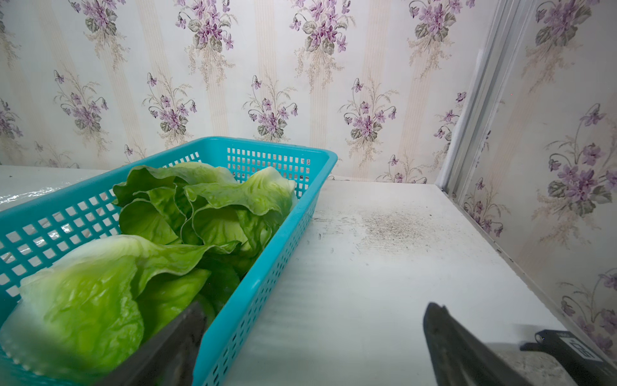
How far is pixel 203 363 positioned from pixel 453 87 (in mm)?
590

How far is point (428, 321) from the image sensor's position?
3.58 inches

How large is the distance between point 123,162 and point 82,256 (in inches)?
20.84

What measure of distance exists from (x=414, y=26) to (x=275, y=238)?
487 millimetres

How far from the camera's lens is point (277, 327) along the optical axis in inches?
8.66

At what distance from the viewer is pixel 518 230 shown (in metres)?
0.362

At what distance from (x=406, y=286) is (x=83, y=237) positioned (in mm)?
370

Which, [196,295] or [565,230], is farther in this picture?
[565,230]

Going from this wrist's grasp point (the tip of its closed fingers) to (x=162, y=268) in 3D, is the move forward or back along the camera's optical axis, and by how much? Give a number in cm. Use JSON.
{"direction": "forward", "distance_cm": 5.3}

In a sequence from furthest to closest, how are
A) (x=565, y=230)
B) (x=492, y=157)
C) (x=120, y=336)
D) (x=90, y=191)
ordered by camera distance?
(x=492, y=157), (x=565, y=230), (x=90, y=191), (x=120, y=336)

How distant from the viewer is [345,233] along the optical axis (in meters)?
0.342

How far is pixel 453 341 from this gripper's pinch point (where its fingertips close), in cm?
5.3

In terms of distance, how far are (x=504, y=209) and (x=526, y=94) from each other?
0.185m

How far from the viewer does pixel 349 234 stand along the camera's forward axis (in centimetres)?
34.0

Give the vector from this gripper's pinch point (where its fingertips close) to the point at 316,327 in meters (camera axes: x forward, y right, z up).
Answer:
(0.125, 0.005, -0.078)

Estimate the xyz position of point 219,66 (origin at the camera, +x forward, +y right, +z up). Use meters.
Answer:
(0.478, -0.202, 0.258)

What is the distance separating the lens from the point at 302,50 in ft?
1.511

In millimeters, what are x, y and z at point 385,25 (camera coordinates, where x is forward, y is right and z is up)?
(434, 150, 311)

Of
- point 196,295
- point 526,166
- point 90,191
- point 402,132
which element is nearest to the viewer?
point 196,295

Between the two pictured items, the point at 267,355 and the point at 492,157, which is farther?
the point at 492,157

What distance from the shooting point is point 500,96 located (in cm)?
40.9

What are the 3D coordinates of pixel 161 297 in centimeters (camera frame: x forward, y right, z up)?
(14.4, -9.9, -6.6)

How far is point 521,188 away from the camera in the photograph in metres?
0.363

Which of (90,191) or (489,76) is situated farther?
(489,76)

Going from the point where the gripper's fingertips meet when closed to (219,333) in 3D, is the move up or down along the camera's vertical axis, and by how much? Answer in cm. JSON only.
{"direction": "down", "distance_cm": 2.0}

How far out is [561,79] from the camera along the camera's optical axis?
30.9 cm

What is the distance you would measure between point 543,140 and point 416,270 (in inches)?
11.06
